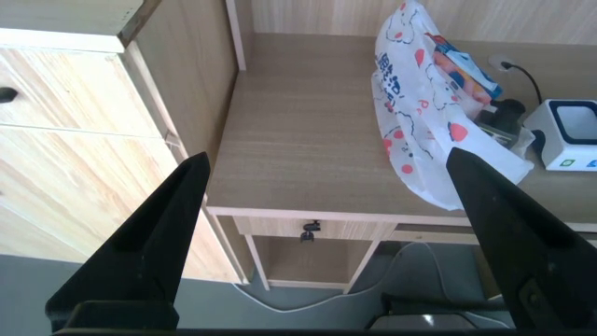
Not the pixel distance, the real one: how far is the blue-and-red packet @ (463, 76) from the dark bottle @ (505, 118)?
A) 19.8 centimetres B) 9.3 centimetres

B

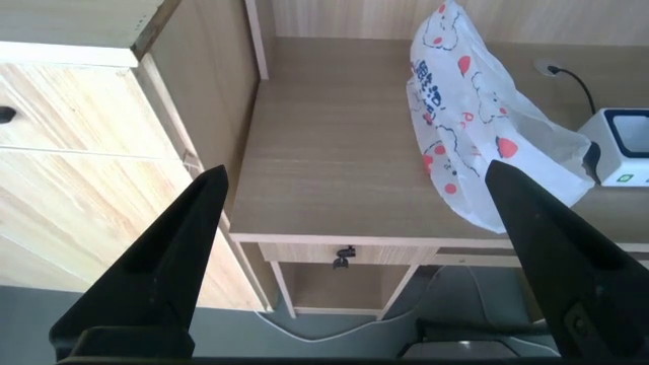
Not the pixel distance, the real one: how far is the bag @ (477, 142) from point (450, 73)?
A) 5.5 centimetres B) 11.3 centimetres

B

